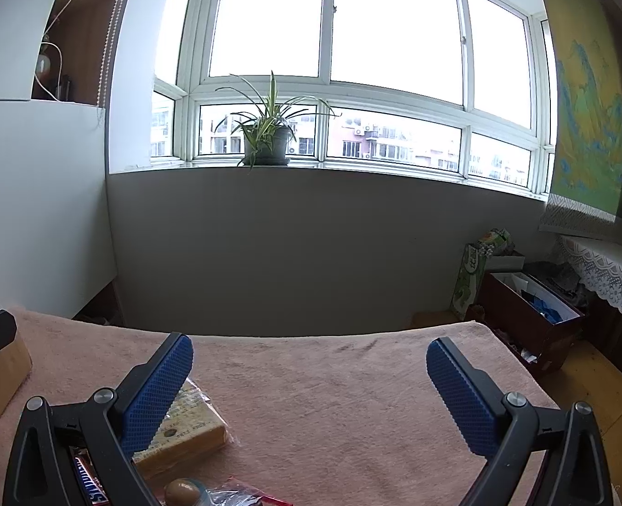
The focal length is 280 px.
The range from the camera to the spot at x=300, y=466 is 182 mm.
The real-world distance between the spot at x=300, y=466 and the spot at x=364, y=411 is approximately 87 mm.
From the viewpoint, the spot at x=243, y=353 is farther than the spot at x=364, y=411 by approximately 72 mm.
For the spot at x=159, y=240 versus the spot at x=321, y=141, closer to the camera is the spot at x=159, y=240.
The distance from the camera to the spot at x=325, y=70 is 1285 mm.
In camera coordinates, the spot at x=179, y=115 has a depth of 1241 mm.
